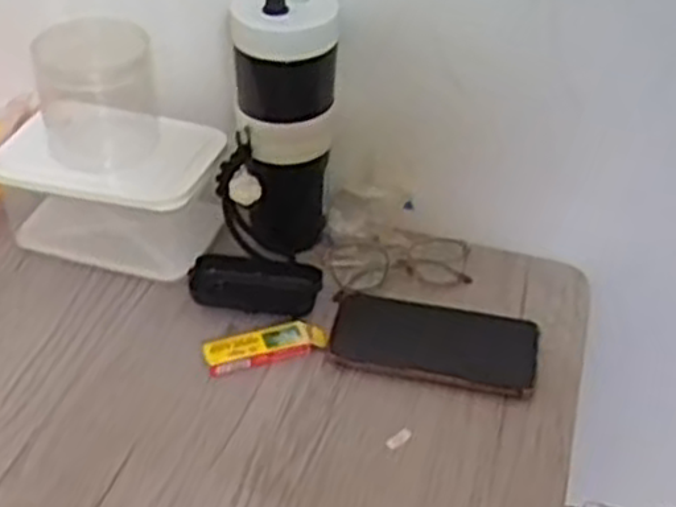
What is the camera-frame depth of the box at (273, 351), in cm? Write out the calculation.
Edges: (203, 360), (327, 331)
Physical span across the view ~ 10.2 cm
Apparent span = sqrt((327 - 203)**2 + (360 - 331)**2) = 127 px
Focal length ~ 910 px
Distance = focal length * physical span / apparent span = 910 * 10.2 / 127 = 73.1 cm
